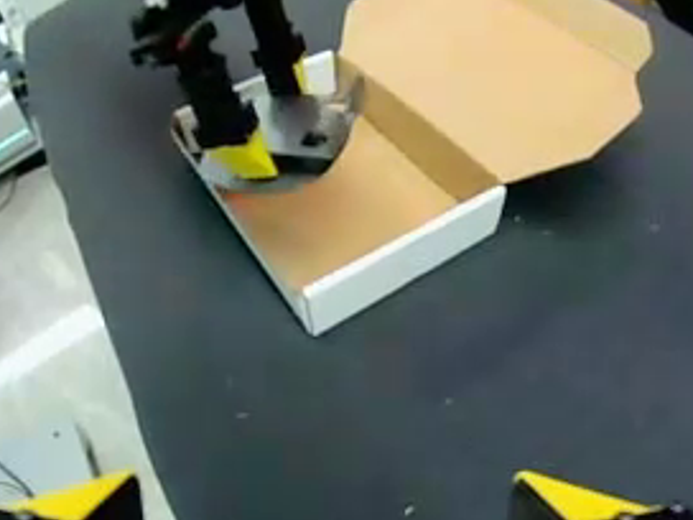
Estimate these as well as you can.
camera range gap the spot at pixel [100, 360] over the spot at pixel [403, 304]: 83.3 centimeters.
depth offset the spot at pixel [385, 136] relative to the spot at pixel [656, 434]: 15.1 centimeters.
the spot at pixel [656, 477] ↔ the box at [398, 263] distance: 19.4 centimeters.
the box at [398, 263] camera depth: 30.6 centimeters.
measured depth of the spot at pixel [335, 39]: 51.0 centimeters.
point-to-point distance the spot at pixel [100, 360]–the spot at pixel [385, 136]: 101.9 centimeters.
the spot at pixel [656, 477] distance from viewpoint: 23.9 centimeters.
